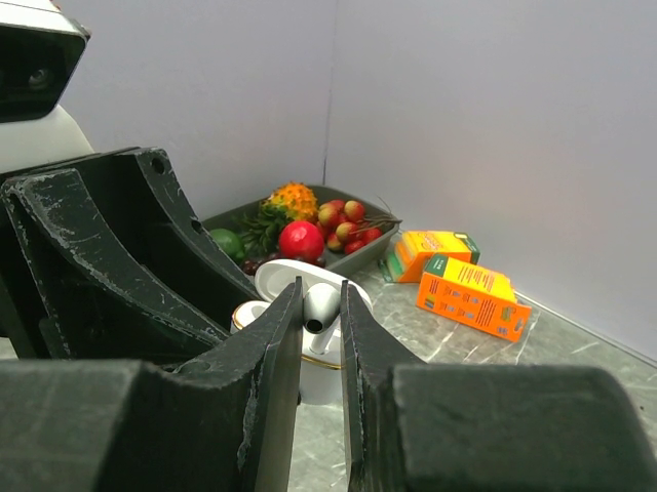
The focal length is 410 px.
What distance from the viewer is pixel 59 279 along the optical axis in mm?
140

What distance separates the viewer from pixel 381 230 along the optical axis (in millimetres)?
766

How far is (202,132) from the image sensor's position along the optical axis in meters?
0.732

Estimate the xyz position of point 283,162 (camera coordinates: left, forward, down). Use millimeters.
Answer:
(116, 901, -181)

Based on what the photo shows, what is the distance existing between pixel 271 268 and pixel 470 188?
65.2 centimetres

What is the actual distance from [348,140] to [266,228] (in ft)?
1.076

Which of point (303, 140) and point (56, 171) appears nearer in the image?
point (56, 171)

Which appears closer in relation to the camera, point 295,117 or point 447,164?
point 447,164

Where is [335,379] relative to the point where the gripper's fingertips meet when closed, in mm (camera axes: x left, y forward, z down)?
(-5, 13, 37)

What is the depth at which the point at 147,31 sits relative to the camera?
59.8cm

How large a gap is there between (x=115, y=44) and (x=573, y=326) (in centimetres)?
83.2

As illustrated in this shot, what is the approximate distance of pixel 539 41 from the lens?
599 mm

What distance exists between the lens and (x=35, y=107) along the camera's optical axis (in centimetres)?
15.0

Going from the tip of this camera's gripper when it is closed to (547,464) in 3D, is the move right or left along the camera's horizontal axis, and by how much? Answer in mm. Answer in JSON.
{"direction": "right", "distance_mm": 21}

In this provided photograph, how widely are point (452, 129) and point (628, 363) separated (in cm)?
47.2

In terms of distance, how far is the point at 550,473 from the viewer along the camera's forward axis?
0.029m

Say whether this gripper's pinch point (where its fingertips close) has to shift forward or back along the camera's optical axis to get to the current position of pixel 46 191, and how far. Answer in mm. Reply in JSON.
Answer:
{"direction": "back", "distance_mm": 18}

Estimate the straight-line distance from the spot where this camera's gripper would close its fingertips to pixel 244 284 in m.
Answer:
0.049

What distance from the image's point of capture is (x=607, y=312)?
65.3 centimetres

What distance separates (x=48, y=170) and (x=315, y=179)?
0.868m

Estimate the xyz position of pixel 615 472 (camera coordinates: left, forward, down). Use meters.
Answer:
(-0.020, 0.028, 0.016)

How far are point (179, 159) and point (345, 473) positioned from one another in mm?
574

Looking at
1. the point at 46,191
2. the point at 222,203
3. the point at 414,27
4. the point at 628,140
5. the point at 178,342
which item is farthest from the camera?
the point at 222,203

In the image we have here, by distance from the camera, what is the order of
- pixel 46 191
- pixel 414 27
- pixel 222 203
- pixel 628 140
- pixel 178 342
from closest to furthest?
1. pixel 46 191
2. pixel 178 342
3. pixel 628 140
4. pixel 414 27
5. pixel 222 203

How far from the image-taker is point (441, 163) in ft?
2.547

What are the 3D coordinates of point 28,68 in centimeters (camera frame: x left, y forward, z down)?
(10.3, 13.4, -5.9)

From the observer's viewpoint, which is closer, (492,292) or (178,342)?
(178,342)
